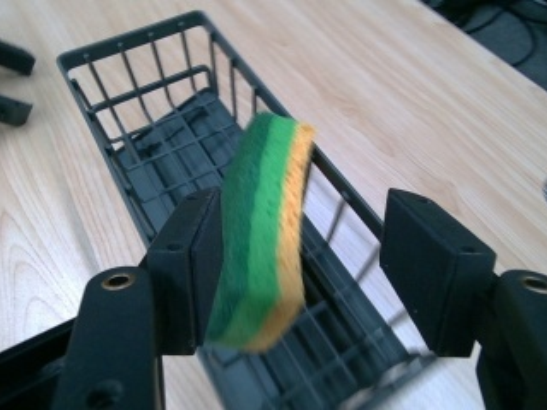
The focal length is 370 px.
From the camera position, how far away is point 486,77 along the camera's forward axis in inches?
14.14

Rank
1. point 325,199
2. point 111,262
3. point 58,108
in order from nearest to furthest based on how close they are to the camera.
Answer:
point 111,262 → point 325,199 → point 58,108

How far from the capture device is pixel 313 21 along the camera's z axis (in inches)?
15.63

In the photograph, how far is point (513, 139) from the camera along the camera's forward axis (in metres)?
0.321

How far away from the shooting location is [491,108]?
1.111 ft

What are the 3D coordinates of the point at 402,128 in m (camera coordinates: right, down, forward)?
(0.112, -0.066, 0.324)

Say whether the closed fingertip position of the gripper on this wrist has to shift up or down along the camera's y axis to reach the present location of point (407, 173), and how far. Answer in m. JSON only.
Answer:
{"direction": "up", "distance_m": 0.032}

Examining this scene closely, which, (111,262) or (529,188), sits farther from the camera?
(529,188)

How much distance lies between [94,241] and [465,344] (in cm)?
24.9

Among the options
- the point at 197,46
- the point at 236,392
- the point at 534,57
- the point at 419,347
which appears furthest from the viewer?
the point at 534,57

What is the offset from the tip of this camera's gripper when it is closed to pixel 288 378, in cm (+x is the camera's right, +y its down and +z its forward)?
(-0.1, 8.7, 8.8)

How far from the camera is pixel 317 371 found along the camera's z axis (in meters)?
0.204

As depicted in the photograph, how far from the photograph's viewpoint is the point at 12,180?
0.286 m

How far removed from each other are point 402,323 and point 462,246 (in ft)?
0.600

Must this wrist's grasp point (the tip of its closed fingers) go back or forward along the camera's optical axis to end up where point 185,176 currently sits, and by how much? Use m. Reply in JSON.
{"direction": "forward", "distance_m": 0.145}

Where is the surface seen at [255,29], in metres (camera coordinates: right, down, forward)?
(-0.019, -0.183, 0.387)

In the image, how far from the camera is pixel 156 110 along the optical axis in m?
0.326

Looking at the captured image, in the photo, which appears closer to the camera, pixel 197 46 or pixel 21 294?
pixel 21 294

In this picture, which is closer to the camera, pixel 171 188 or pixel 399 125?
pixel 171 188

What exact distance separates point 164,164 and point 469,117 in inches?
10.50

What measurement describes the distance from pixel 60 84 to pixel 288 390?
0.326 metres

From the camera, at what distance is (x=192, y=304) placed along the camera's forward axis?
76 mm

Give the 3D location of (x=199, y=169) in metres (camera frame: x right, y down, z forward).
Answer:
(-0.052, -0.024, 0.258)

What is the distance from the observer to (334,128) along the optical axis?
0.322 m

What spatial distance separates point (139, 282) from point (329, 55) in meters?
0.353

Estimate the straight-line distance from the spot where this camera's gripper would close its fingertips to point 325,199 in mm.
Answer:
175

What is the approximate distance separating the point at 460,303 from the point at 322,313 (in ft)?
0.510
